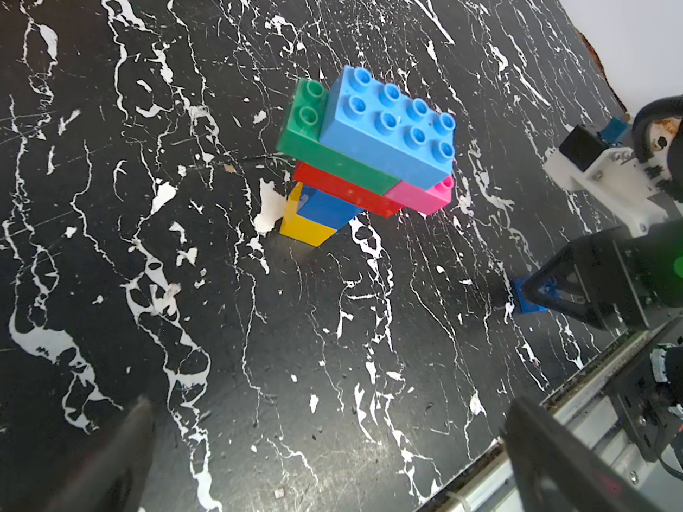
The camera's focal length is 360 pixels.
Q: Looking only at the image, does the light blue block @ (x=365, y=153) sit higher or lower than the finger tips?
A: Higher
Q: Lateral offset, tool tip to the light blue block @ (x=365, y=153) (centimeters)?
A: Right: 1.5 cm
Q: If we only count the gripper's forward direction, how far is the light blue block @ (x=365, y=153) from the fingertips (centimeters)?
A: Approximately 10.1 cm
